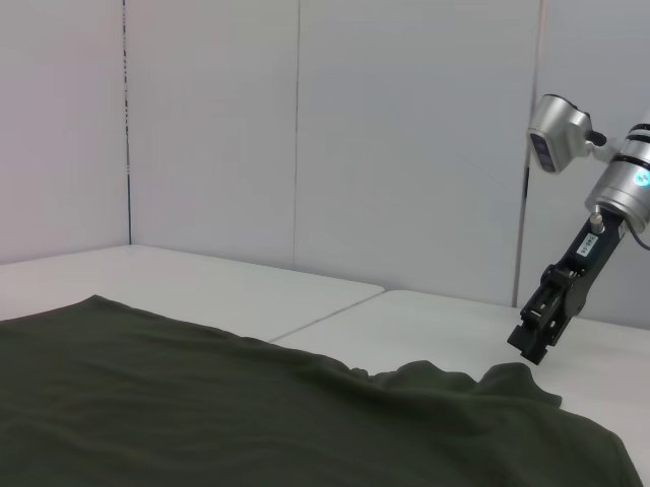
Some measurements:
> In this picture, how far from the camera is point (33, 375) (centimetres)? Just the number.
56.4
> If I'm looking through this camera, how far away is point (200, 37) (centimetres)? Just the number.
104.6
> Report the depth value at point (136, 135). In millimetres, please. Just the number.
1153
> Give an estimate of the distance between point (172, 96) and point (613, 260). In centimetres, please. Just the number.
75.7
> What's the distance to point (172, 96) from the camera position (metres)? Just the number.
1.096
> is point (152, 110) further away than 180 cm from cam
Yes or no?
no
